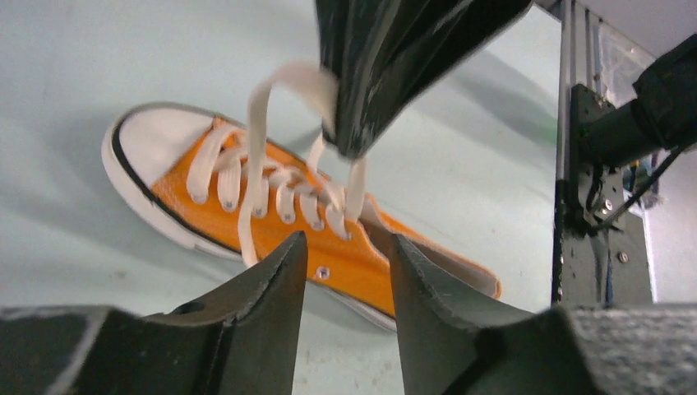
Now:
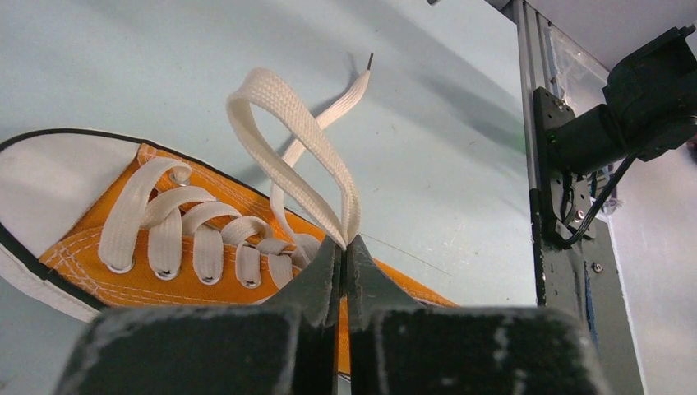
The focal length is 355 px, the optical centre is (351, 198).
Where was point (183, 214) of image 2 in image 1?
[242, 164]
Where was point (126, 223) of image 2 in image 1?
[205, 165]
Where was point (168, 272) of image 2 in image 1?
[230, 205]
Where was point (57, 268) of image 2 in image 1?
[160, 197]
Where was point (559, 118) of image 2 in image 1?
[596, 114]
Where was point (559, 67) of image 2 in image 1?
[605, 63]
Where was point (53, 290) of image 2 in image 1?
[157, 210]
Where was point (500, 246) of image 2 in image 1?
[518, 227]
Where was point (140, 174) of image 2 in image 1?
[214, 134]
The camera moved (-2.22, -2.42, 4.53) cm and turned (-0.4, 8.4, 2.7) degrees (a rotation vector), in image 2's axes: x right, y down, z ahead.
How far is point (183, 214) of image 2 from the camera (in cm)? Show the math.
Same point in image 1: (242, 164)
Lens distortion: small
Without the rotation = (242, 164) rotated by (0.4, -8.4, -2.7) degrees = (180, 166)
Parallax in y = 166 - 214 = -48 px
Pixels from centre = 166 - 198 = -32 px
Depth = (focal length * move down - pixels from centre * move ahead) / parallax = (355 * (-2.42) - (-32) * 4.53) / (-48) = (-859.1 - (-144.96)) / (-48) = -714.14 / (-48) = 14.9 cm
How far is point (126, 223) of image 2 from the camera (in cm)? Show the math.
Same point in image 1: (205, 165)
Lens distortion: small
Without the rotation = (205, 165) rotated by (0.4, -8.4, -2.7) degrees = (138, 169)
Parallax in y = 169 - 223 = -54 px
Pixels from centre = 169 - 198 = -29 px
Depth = (focal length * move down - pixels from centre * move ahead) / parallax = (355 * (-2.42) - (-29) * 4.53) / (-54) = (-859.1 - (-131.37)) / (-54) = -727.73 / (-54) = 13.5 cm
